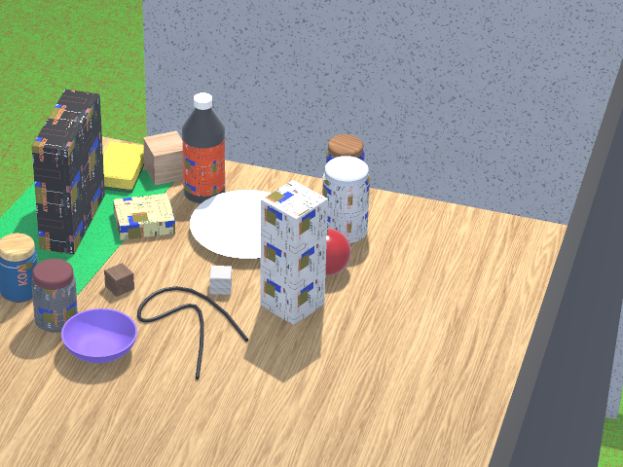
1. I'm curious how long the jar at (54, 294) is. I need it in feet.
Around 0.4 ft
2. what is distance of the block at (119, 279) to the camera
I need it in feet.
Around 10.0 ft
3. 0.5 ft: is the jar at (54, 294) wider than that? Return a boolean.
False
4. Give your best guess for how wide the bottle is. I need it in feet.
Around 0.2 ft
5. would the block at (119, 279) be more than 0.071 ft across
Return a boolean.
True
